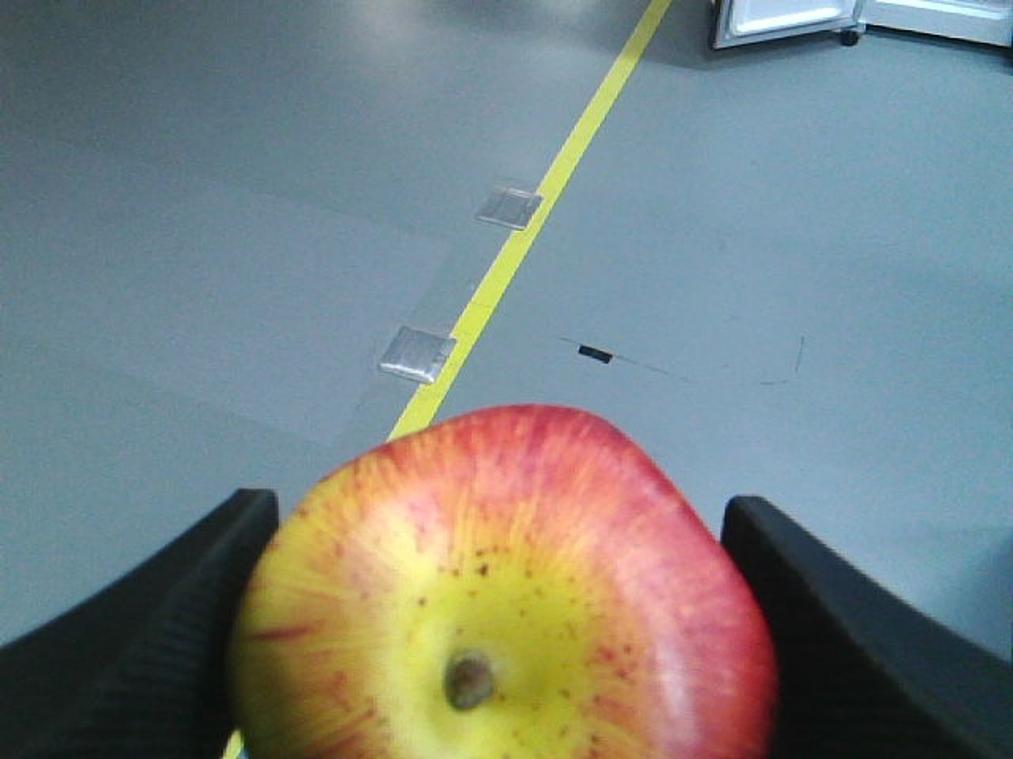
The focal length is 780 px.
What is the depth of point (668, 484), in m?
0.11
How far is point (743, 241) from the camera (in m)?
1.62
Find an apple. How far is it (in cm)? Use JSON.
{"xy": [497, 589], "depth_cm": 10.0}
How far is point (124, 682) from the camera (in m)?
0.08
